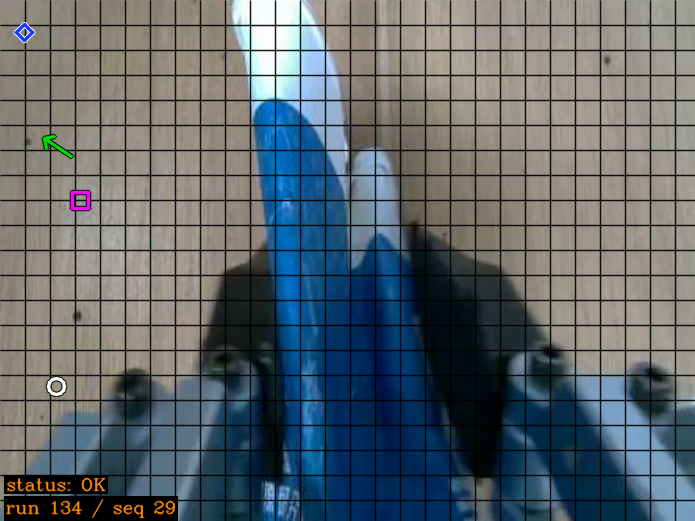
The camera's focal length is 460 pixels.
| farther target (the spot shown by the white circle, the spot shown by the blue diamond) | the spot shown by the blue diamond |
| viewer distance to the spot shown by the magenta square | 160 millimeters |
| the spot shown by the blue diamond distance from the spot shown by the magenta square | 62 millimeters |
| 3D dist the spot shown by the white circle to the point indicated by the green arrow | 70 millimeters |
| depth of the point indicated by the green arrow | 164 millimeters |
